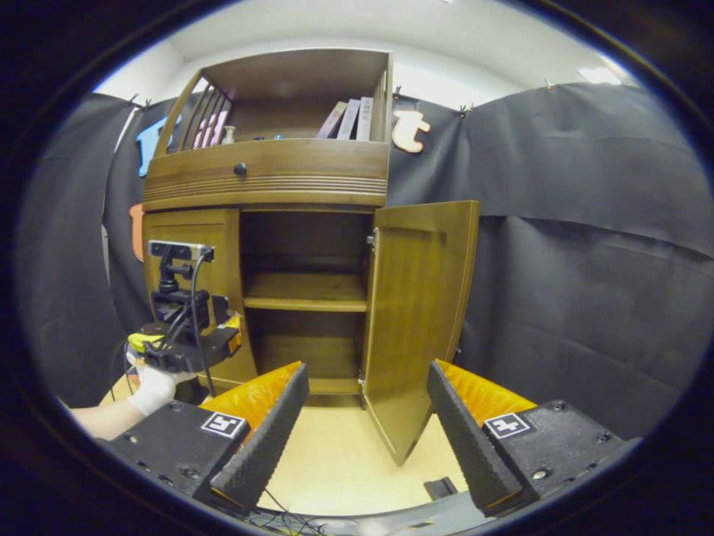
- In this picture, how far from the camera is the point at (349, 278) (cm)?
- ~75.9 centimeters
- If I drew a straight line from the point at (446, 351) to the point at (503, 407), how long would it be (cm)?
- ~12.7 centimeters
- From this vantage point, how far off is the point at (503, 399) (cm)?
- ~8.1 centimeters
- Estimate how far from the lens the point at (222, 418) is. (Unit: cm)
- ~6.5 centimeters
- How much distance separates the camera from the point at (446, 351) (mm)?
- ~200 millimeters
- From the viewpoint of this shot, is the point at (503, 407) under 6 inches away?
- Yep
